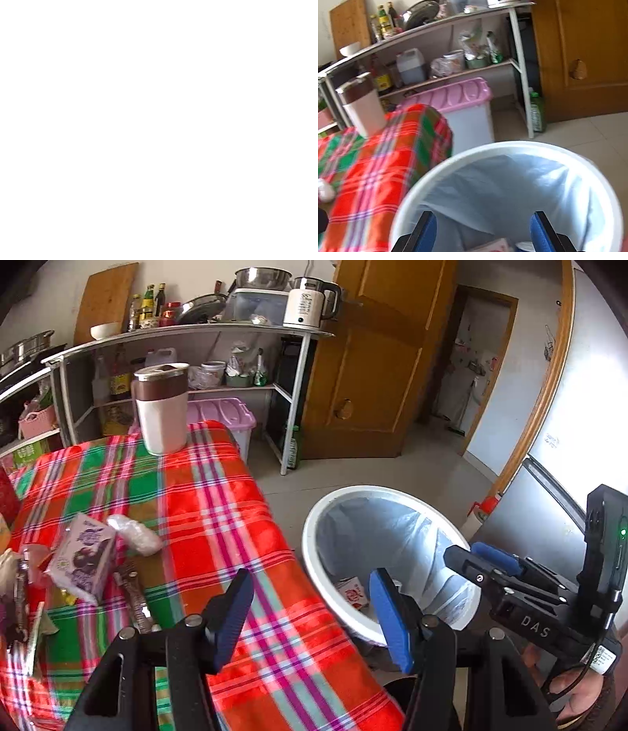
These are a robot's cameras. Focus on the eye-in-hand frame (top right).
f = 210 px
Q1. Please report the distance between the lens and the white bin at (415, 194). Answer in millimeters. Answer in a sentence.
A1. From the viewpoint of this photo, the white bin at (415, 194) is 245 mm away.

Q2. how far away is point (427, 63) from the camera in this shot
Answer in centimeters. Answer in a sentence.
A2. Seen from the camera, point (427, 63) lies at a depth of 132.0 cm.

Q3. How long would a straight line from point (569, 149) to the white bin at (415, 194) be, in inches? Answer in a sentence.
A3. The real-world distance between point (569, 149) and the white bin at (415, 194) is approximately 37.8 in.

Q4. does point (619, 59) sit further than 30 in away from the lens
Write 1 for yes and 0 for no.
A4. 1

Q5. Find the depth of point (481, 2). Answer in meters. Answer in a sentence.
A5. Point (481, 2) lies at roughly 1.005 m from the camera.

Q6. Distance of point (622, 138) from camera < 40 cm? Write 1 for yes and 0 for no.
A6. 0

